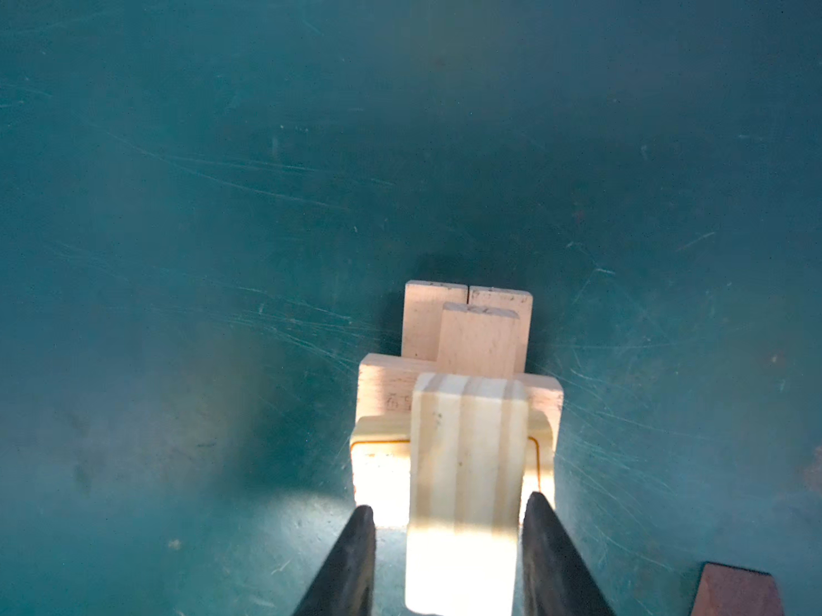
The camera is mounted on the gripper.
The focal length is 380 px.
Sideways and up-down adjustment to point the claw at the top bar seen at column 463, row 464, in cm? Leave out the unit. Positive means right and up.
=> [+0.9, +1.9]
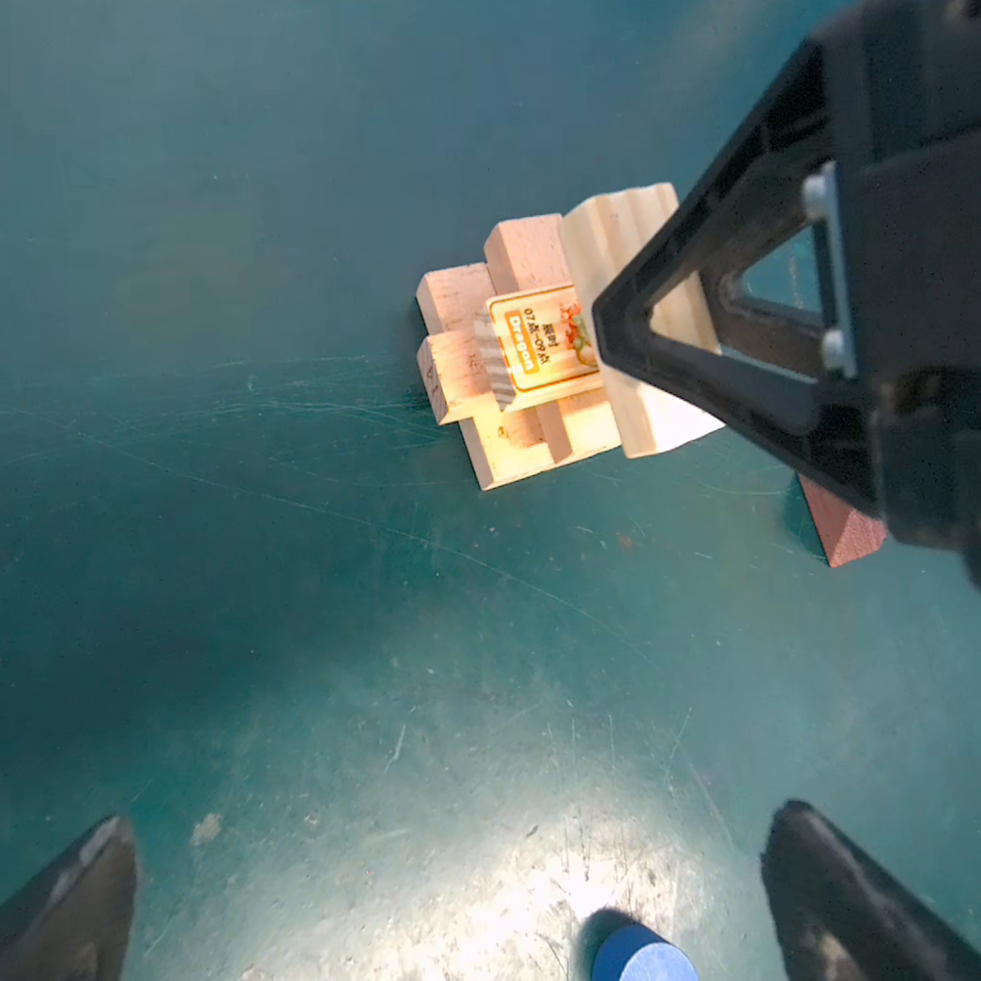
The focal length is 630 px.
Sideways and up-down adjustment to point the claw at the orange printed label seen at column 525, row 344, in cm? Leave out the unit. Use signs: + is right and up.
=> [+2.4, +4.0]
